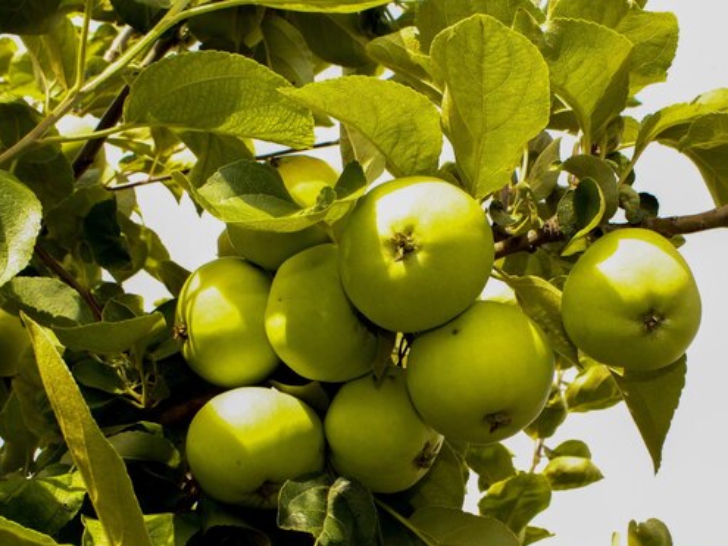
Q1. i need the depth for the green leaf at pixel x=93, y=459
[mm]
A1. approx. 656 mm

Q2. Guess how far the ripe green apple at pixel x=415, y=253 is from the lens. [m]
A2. approx. 0.747 m

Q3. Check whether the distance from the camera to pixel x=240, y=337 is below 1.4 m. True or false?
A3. true

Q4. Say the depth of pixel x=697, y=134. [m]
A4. approx. 0.805 m

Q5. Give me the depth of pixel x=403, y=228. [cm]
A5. approx. 74.5 cm

